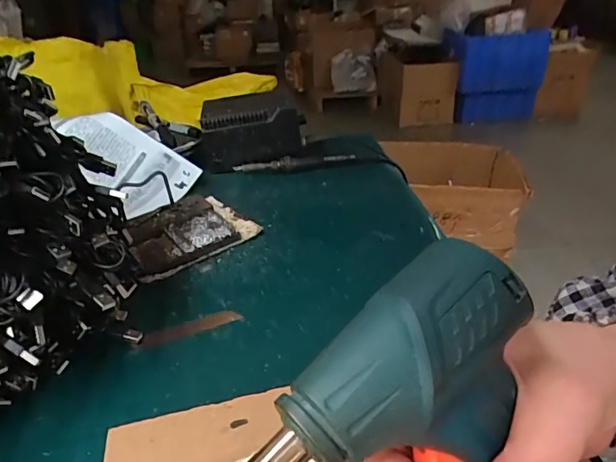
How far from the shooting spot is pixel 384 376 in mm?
140

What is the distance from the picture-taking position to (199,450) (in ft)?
0.889

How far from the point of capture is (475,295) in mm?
151

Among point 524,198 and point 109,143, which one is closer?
point 109,143

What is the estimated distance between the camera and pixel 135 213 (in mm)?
643

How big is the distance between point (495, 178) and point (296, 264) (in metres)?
1.136

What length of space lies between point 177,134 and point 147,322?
0.372 meters

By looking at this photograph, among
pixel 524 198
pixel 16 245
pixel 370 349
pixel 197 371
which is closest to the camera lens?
pixel 370 349

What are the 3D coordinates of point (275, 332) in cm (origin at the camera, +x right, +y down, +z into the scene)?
(-2.8, 8.8, 40.9)

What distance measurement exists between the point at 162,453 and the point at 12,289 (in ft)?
0.497

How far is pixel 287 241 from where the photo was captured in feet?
1.775

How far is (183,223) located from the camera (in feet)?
1.811

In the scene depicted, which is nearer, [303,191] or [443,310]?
[443,310]

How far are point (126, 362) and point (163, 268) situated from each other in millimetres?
126

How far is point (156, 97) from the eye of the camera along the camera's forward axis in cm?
129.2

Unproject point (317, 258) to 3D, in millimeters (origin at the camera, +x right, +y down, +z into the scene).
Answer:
(10, 30, 510)

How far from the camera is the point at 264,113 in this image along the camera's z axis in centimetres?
68.7

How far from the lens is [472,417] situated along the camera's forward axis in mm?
161

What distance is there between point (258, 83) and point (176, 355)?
1.116 meters

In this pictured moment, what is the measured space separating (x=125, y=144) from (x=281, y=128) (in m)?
0.223

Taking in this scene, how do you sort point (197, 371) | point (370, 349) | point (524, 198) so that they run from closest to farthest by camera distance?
point (370, 349) < point (197, 371) < point (524, 198)

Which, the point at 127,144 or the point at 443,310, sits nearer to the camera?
the point at 443,310

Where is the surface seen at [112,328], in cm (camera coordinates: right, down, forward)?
(-16.7, 8.4, 40.0)
